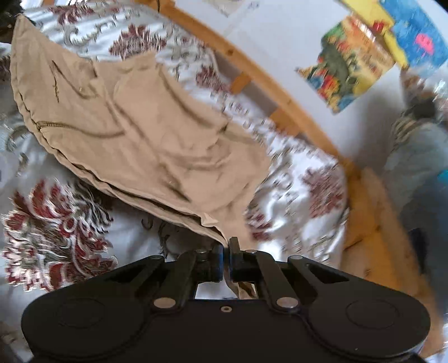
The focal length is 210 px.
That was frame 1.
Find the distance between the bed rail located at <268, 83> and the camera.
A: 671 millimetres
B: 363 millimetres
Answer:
A: 671 millimetres
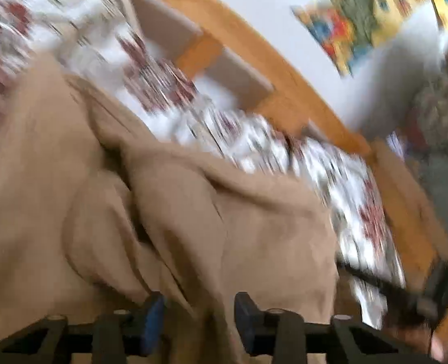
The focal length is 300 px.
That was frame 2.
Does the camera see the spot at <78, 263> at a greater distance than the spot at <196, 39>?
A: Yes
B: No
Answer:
B: No
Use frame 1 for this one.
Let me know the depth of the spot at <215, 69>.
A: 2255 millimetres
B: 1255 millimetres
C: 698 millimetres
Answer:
C: 698 millimetres
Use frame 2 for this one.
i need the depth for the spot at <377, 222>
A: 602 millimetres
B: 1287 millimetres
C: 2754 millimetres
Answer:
A: 602 millimetres
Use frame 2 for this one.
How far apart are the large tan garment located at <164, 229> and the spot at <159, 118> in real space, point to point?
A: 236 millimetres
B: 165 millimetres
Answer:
A: 236 millimetres
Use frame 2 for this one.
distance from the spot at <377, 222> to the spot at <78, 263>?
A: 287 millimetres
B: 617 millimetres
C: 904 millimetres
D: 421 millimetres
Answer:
B: 617 millimetres
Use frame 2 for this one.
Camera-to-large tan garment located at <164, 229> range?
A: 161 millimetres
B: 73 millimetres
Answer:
A: 161 millimetres
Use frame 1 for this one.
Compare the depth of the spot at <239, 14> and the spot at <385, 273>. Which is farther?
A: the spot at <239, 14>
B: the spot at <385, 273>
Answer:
A: the spot at <239, 14>
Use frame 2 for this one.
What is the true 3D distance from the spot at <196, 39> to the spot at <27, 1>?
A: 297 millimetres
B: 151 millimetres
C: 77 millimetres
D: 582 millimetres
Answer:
A: 297 millimetres
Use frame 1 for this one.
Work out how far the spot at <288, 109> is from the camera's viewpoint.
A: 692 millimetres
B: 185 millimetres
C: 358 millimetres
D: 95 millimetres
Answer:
A: 692 millimetres
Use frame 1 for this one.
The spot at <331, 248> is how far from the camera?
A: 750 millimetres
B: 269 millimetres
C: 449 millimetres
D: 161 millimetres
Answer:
C: 449 millimetres
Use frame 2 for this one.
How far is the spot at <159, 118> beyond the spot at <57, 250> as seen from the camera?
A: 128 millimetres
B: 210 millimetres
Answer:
B: 210 millimetres
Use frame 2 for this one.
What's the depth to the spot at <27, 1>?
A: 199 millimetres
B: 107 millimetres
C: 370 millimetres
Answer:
A: 199 millimetres
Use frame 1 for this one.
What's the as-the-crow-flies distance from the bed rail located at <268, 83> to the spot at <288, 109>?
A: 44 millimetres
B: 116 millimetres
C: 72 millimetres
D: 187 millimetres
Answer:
B: 116 millimetres
